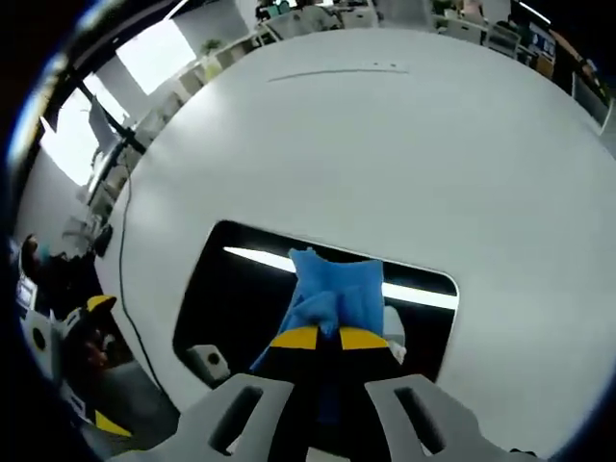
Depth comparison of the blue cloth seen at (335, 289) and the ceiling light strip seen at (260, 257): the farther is the ceiling light strip.
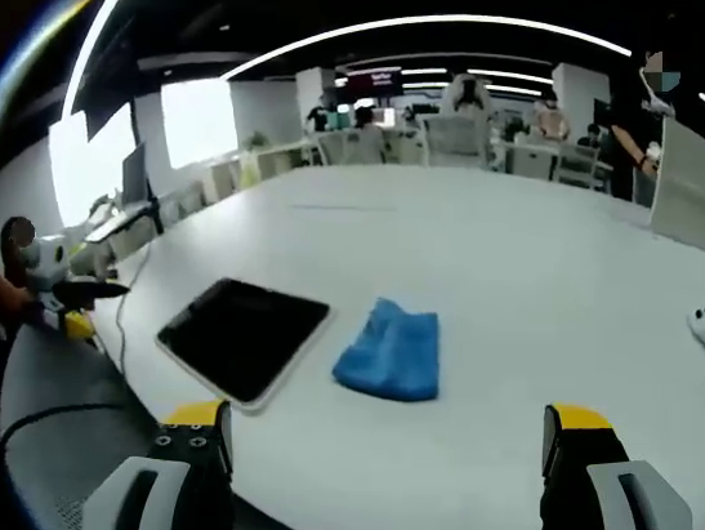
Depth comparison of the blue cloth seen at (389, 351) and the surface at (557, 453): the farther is the blue cloth seen at (389, 351).
